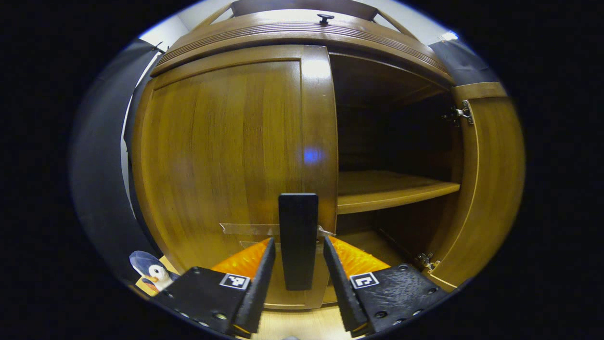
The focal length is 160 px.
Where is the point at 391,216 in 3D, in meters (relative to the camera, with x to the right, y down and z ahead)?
(0.298, 0.175, 0.431)

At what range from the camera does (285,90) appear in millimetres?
130

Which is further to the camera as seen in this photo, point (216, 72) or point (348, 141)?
point (348, 141)

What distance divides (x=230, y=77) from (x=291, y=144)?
0.109 m

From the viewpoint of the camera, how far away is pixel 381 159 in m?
0.476

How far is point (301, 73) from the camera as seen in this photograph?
5.03 inches

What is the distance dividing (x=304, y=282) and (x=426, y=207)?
0.332 metres

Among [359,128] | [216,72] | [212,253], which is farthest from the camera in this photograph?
[359,128]

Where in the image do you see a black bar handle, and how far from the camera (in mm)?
(297, 239), 114 mm

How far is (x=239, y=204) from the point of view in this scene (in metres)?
0.137

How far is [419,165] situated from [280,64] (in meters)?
0.374

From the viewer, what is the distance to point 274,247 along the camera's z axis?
0.401 ft

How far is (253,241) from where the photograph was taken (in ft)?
0.464

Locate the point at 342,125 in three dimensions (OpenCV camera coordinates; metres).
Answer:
(0.134, -0.167, 0.481)

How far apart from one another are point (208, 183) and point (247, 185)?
4.2cm

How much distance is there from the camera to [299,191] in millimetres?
137

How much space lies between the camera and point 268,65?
4.90 inches

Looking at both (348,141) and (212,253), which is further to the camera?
(348,141)
